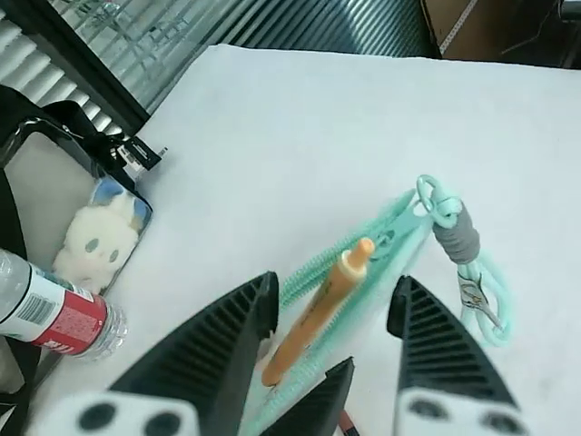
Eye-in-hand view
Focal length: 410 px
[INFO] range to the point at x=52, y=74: 546 mm
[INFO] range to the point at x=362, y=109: 454 mm
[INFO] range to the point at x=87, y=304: 380 mm
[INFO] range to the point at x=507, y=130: 375 mm
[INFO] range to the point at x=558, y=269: 302 mm
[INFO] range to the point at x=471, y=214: 348 mm
